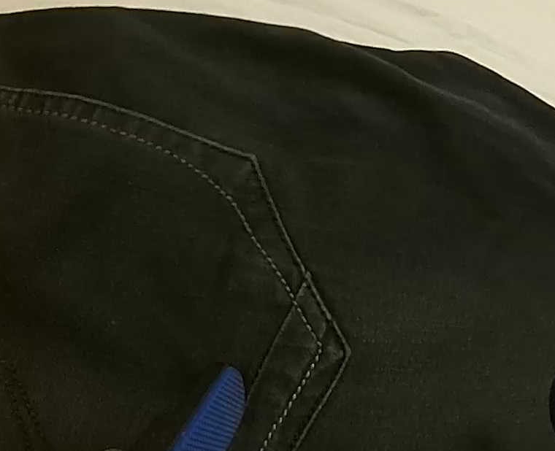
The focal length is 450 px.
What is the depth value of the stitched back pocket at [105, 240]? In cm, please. Approx. 12.5 centimetres.
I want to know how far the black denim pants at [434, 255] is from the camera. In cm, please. Approx. 15.1 centimetres.
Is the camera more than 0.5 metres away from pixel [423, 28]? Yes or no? No.
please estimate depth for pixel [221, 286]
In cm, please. Approx. 13.0 centimetres.
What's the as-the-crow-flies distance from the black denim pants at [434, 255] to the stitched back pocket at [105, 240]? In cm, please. Approx. 10.9 centimetres.
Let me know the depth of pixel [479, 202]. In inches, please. Approx. 6.5 inches.
